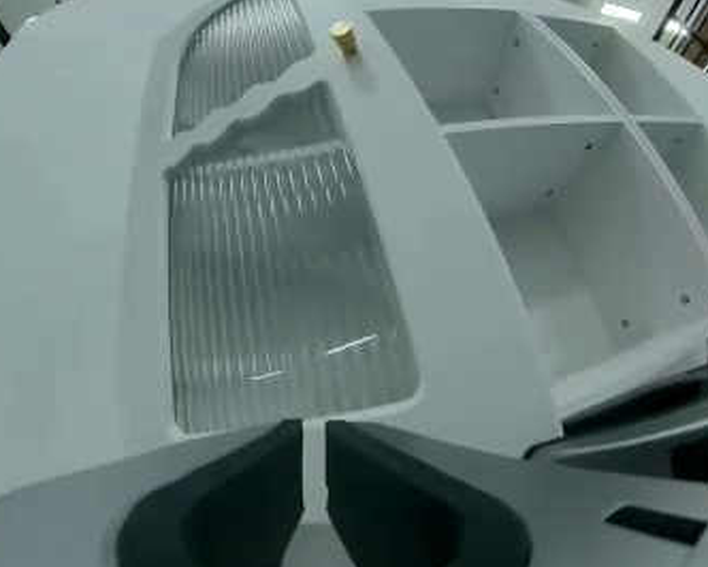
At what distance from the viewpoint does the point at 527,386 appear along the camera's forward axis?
0.141m

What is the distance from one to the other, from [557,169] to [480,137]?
8.65 inches

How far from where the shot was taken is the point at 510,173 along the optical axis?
464 millimetres

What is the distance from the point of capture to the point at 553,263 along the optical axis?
567 millimetres

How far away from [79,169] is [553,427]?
32.55 inches

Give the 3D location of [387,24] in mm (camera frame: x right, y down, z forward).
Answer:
(71, -463, 480)

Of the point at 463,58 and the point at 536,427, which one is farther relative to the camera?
the point at 463,58

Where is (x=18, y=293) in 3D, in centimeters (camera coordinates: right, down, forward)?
(-63.2, 2.9, 42.2)

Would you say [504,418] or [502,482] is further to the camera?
[504,418]

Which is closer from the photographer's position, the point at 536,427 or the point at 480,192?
the point at 536,427

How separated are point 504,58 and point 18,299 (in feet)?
3.623

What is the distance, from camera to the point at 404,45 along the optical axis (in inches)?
20.81

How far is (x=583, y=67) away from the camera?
0.429m

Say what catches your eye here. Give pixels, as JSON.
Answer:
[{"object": "pane", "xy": [269, 276]}]

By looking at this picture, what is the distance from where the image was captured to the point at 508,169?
0.452m

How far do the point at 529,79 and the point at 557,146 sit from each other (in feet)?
0.776

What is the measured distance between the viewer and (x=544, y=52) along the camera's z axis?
18.72 inches

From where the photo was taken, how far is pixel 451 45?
0.545 metres
